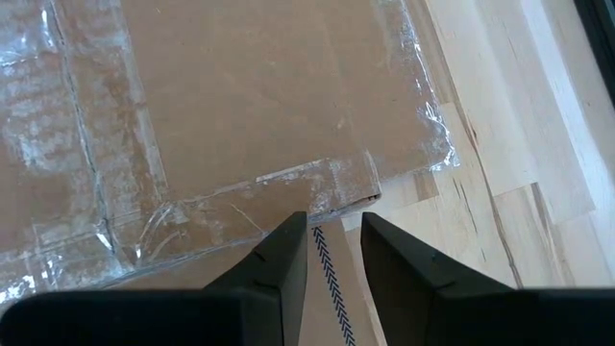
**So how far away from us is point (207, 187) in this picture? Give it in mm.**
about 119 millimeters

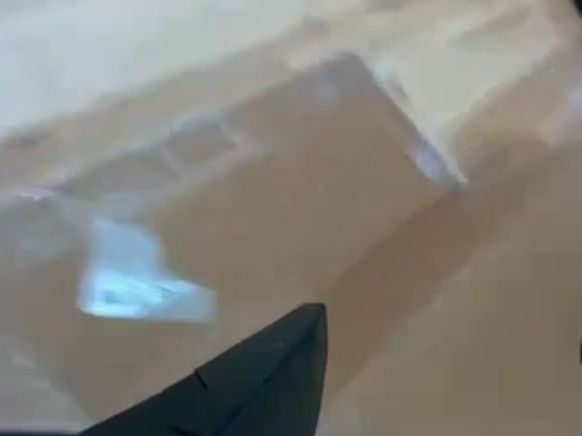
**So how far away from us is point (104, 14) in this picture? Give it in mm.**
about 271 millimeters

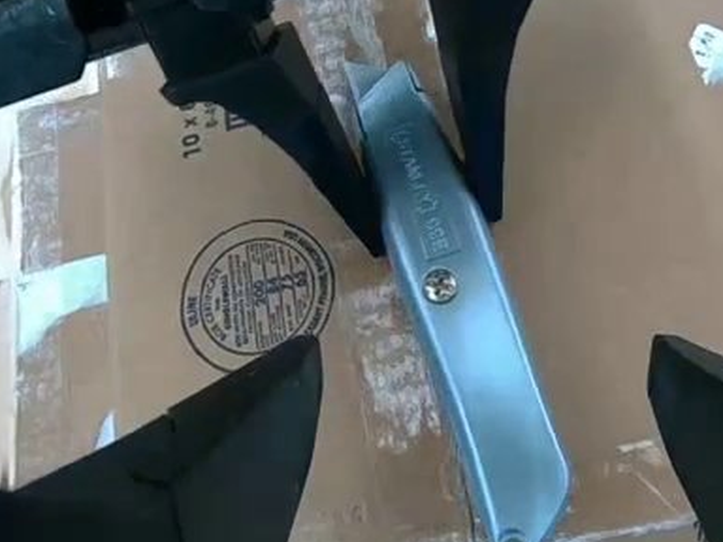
**So how far away from us is point (78, 177) in this picture? Give it in mm.**
about 340 millimeters

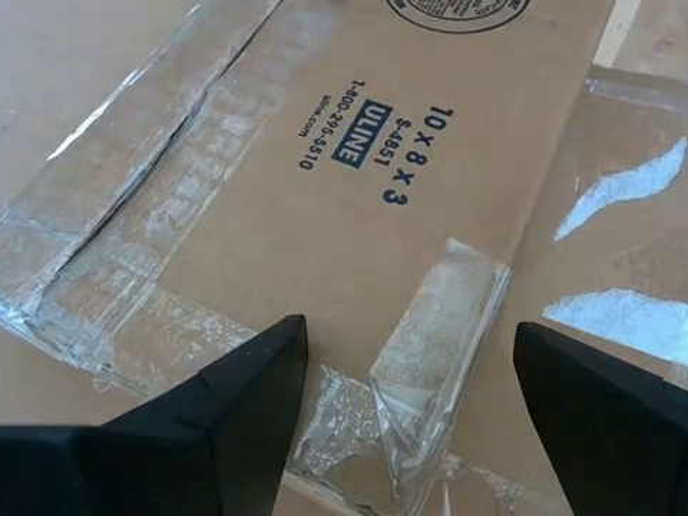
**So how far away from us is point (614, 79) in this picture? Give it in mm.**
about 234 millimeters

